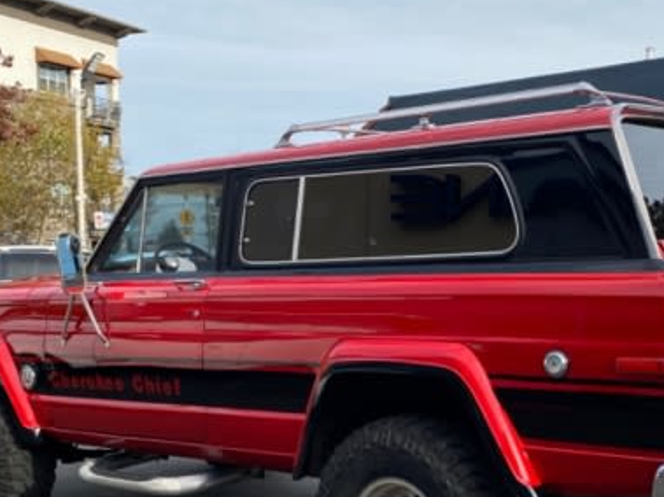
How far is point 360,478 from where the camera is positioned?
414 cm

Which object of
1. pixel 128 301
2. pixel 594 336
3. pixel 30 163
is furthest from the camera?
pixel 30 163

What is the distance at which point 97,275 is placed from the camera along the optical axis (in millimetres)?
5569

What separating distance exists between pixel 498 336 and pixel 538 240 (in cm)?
40

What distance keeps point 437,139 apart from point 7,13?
46778 millimetres

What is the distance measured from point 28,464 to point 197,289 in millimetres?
1700

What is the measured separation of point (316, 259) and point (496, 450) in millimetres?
1286

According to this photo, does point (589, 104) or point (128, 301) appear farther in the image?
point (128, 301)

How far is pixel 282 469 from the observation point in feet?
15.3

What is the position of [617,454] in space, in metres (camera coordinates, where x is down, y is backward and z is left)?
(0.69, -3.58, -0.96)

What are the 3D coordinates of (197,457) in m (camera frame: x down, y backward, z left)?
(0.97, -5.06, 0.62)

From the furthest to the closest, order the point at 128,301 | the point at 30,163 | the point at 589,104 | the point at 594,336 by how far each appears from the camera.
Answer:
the point at 30,163, the point at 128,301, the point at 589,104, the point at 594,336

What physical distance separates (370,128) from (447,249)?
50.2 inches

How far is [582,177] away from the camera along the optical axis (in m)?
3.89

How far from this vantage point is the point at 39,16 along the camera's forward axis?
162 feet

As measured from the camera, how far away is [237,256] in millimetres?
4963

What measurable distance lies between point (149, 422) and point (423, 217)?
1772 millimetres

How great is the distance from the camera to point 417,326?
4056 millimetres

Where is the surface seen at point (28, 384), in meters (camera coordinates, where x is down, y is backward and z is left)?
(0.72, -5.80, 1.59)

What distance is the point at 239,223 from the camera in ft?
16.4

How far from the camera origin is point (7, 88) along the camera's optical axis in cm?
2396

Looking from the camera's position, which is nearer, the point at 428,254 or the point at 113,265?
the point at 428,254

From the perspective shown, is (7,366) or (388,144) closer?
(388,144)
